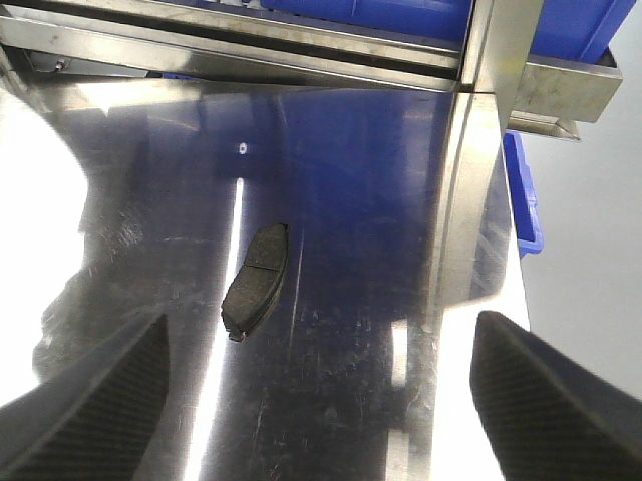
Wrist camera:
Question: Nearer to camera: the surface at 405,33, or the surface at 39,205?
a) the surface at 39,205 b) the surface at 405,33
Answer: a)

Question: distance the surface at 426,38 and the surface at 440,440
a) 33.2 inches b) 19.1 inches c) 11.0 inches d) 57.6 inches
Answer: b)

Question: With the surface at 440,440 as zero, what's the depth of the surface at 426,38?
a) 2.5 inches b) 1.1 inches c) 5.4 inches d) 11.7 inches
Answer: d)

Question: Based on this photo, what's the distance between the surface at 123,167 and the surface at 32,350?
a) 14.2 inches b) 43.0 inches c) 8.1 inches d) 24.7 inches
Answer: c)

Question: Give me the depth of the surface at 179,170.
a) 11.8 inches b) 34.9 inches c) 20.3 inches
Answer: c)

